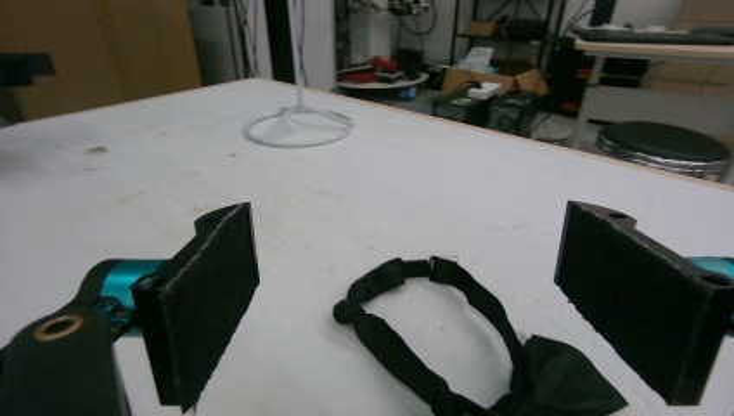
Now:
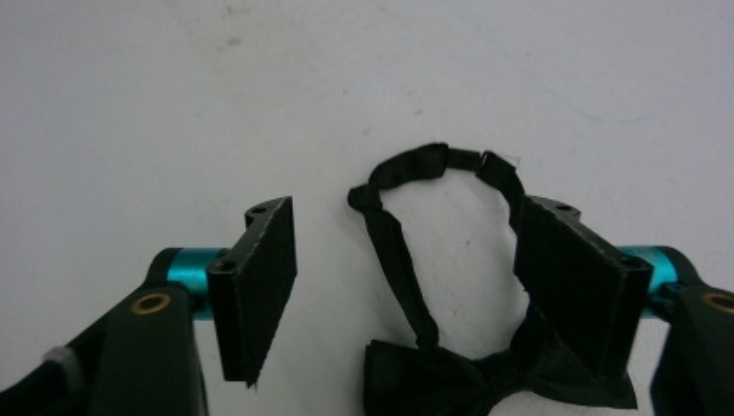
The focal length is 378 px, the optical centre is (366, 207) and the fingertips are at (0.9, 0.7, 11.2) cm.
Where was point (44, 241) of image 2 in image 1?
out of view
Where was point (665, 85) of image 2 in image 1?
[531, 202]
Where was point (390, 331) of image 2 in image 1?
[403, 412]
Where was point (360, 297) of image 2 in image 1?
[368, 394]
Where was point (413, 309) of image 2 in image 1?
[419, 374]
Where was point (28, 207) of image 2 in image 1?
out of view
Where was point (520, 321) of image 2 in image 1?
[510, 373]
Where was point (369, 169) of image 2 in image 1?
[344, 290]
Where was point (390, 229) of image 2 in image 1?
[377, 325]
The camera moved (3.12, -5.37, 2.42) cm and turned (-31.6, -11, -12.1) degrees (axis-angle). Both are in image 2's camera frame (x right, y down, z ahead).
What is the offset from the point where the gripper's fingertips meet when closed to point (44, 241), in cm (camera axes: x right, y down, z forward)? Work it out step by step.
Same point in image 1: out of view, so can't triangulate
Depth by eye ≈ 17.4 cm
Right of the camera ≈ -15.0 cm
Down from the camera ≈ 1.6 cm
From the fingertips = (right, down, depth) - fingertips = (-15.0, 1.6, 17.4) - (0.9, 0.7, 11.2) = (-15.9, 0.9, 6.2) cm
Would closing now pinch that exact spot? no
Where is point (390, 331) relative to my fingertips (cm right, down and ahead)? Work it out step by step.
Same point in image 1: (403, 412)
Lens distortion: small
Corrected for the turn = (403, 412) rotated by (31.6, 11, 12.1) degrees = (451, 200)
Shift in y = 200 - 331 = -131 px
Pixels from centre = 200 - 207 = -7 px
Depth = (focal length × move down - pixels from centre × move ahead) / shift = (378 × (-5.37) - (-7) × 2.42) / (-131) = (-2029.86 - (-16.94)) / (-131) = -2012.92 / (-131) = 15.4 cm
Right of the camera = (x - centre x) × depth / focal length = (390 - 366) × 15.4 / 378 = 1.0 cm
Down from the camera = (y - centre y) × depth / focal length = (331 - 207) × 15.4 / 378 = 5.1 cm
From the fingertips = (right, down, depth) - fingertips = (1.0, 5.1, 15.4) - (0.9, 0.7, 11.2) = (0.1, 4.4, 4.2) cm
Would closing now pinch that exact spot? no
